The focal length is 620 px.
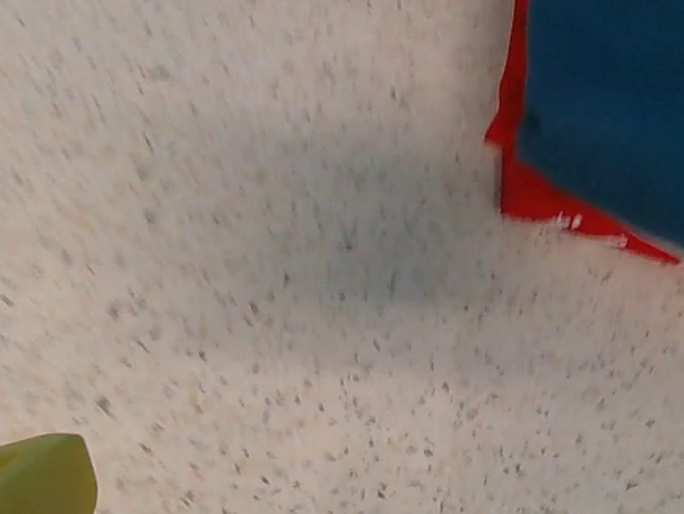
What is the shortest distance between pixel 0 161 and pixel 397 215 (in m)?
0.148

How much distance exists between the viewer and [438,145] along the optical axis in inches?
10.26

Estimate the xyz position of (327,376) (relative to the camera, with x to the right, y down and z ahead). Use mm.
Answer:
(-5, 43, 226)

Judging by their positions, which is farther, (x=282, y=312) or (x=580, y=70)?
(x=282, y=312)

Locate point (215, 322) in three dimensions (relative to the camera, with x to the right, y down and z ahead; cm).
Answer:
(-4.5, 2.3, 22.5)

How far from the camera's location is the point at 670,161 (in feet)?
0.671

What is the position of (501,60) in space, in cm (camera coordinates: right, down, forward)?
(7.4, -9.1, 27.9)

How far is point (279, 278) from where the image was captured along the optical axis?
234mm

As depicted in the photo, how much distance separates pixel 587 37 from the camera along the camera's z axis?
211mm

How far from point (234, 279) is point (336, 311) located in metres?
0.039

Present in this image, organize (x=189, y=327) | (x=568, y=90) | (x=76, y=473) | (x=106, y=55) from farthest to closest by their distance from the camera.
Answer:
(x=106, y=55) > (x=189, y=327) > (x=568, y=90) > (x=76, y=473)

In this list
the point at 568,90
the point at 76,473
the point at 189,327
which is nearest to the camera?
the point at 76,473

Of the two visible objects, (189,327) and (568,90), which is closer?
(568,90)

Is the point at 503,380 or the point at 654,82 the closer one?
the point at 654,82

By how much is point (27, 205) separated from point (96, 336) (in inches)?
2.14

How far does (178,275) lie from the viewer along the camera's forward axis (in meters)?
0.228

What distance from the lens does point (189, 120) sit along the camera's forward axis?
24.6 cm

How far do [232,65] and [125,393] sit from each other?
13.5 centimetres

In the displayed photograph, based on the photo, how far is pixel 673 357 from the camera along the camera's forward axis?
0.818ft

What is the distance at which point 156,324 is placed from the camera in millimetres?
222

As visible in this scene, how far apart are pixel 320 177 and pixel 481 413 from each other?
111 mm

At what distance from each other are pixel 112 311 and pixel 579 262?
0.184 meters

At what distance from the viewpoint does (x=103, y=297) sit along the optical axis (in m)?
0.222
